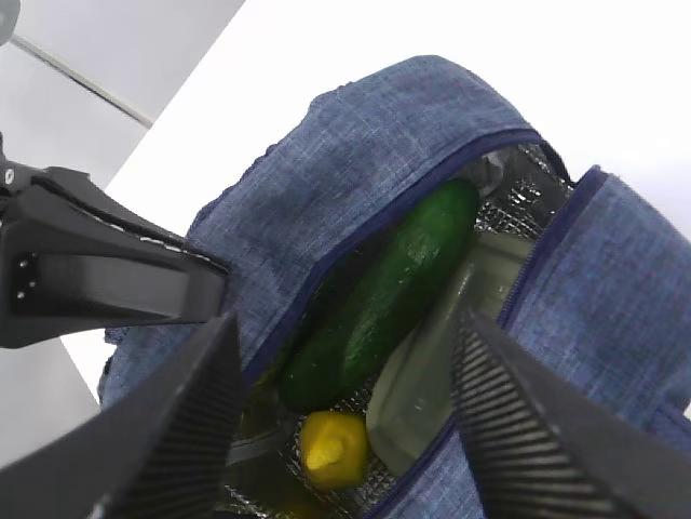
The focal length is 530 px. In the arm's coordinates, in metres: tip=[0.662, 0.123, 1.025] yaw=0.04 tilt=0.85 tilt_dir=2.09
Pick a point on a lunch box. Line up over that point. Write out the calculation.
Lunch box: pixel (432, 362)
Spot straight below the gripper: (513, 385)
Offset right in the image ≈ -0.013 m
Offset up in the image ≈ 0.006 m
Image right, in the arm's axes = (cos(yaw), sin(yaw)) = (cos(0.04), sin(0.04)) = (0.999, 0.040)
Image up, in the arm's axes = (-sin(yaw), cos(yaw)) = (-0.040, 0.999)
Move = offset right × image right + offset up × image up = -0.013 × (0.999, 0.040) + 0.006 × (-0.040, 0.999) = (-0.013, 0.005) m
Target = tip + move = (0.662, 0.123) + (-0.013, 0.005) = (0.649, 0.128) m
Length of the move = √((-0.013)² + 0.005²) = 0.014 m
Lined up before the move (within 0.02 m)? 0.014 < 0.02, so yes
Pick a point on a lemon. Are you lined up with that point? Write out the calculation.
Lemon: pixel (326, 446)
Spot straight below the gripper: (513, 385)
Offset right in the image ≈ -0.065 m
Offset up in the image ≈ -0.028 m
Image right, in the arm's axes = (cos(yaw), sin(yaw)) = (cos(0.04), sin(0.04)) = (0.999, 0.040)
Image up, in the arm's axes = (-sin(yaw), cos(yaw)) = (-0.040, 0.999)
Move = offset right × image right + offset up × image up = -0.065 × (0.999, 0.040) + (-0.028) × (-0.040, 0.999) = (-0.064, -0.031) m
Target = tip + move = (0.662, 0.123) + (-0.064, -0.031) = (0.598, 0.092) m
Length of the move = √((-0.064)² + (-0.031)²) = 0.071 m
Lined up (within 0.02 m)? 0.071 ≥ 0.02, so no
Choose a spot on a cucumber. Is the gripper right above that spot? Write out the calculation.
Cucumber: pixel (378, 297)
Spot straight below the gripper: (513, 385)
Offset right in the image ≈ -0.028 m
Offset up in the image ≈ 0.030 m
Image right, in the arm's axes = (cos(yaw), sin(yaw)) = (cos(0.04), sin(0.04)) = (0.999, 0.040)
Image up, in the arm's axes = (-sin(yaw), cos(yaw)) = (-0.040, 0.999)
Move = offset right × image right + offset up × image up = -0.028 × (0.999, 0.040) + 0.030 × (-0.040, 0.999) = (-0.029, 0.029) m
Target = tip + move = (0.662, 0.123) + (-0.029, 0.029) = (0.633, 0.152) m
Length of the move = √((-0.029)² + 0.029²) = 0.041 m
Lined up (within 0.02 m)? 0.041 ≥ 0.02, so no
